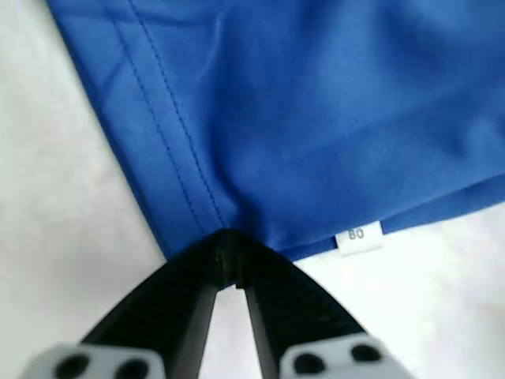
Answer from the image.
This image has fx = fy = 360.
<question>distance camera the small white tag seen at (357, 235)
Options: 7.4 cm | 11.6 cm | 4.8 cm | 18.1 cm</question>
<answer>11.6 cm</answer>
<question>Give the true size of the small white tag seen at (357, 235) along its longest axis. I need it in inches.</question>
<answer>0.6 in</answer>
